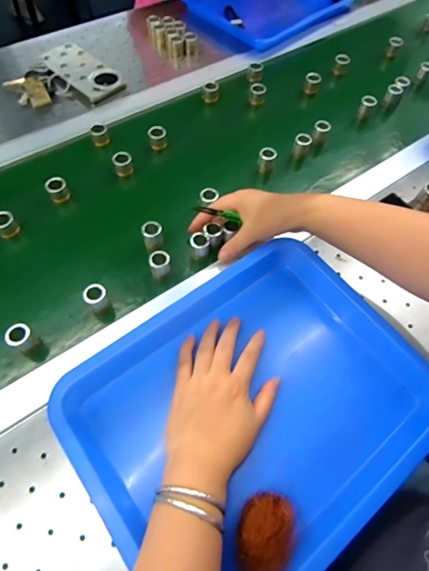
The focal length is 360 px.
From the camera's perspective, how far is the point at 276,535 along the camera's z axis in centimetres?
29.2

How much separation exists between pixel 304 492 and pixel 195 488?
0.120 m

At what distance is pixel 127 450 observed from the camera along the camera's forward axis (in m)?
0.343

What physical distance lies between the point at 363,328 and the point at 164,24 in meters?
0.639

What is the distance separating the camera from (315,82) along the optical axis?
61.1 cm

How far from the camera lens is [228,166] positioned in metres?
0.622

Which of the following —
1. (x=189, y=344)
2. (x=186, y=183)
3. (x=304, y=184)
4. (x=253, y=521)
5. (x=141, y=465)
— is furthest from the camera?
(x=186, y=183)

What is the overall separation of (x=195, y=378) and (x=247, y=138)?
0.448 m

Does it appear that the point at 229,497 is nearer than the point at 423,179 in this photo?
Yes

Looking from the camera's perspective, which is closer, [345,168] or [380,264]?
[380,264]

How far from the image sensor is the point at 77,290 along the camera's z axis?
1.430 feet

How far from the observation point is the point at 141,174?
55.3cm

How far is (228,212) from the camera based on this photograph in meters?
0.425

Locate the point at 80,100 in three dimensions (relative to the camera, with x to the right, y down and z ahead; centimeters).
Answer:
(-22.0, -30.3, 59.4)

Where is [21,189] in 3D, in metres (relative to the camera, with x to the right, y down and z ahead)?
(-0.268, -0.134, 0.502)

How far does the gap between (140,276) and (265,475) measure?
261 mm

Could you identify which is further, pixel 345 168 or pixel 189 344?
pixel 345 168

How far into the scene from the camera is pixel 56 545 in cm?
30.6

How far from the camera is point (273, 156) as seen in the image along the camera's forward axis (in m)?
0.512

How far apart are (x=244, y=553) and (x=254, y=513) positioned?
1.13 inches

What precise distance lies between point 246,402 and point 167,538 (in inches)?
4.94

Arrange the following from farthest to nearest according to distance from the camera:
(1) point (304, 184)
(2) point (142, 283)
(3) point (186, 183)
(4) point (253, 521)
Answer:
1. (3) point (186, 183)
2. (1) point (304, 184)
3. (2) point (142, 283)
4. (4) point (253, 521)

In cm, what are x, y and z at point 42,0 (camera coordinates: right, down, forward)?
(-98.7, -163.9, 208.3)
